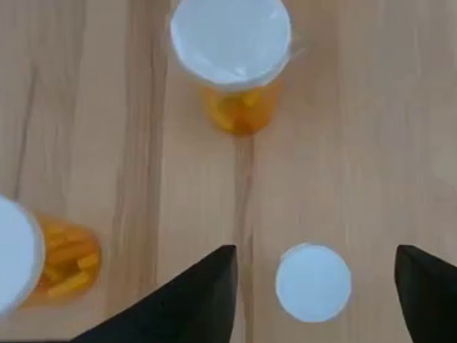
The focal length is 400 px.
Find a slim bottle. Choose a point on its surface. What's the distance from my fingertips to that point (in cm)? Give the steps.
Where the fingertips would meet: at (316, 259), depth ≈ 10.9 cm
Slim bottle: at (314, 283), depth ≈ 13.5 cm
Ahead = object depth − fingertip depth = 13.5 − 10.9 = 2.6 cm
Right of the fingertips ≈ 0.2 cm
Down from the fingertips ≈ 1.3 cm
Distance = √(ahead² + right² + down²) = √(2.6² + 0.2² + 1.3²) = 2.9 cm
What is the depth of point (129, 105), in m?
0.21
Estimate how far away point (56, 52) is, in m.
0.21
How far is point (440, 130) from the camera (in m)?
0.21
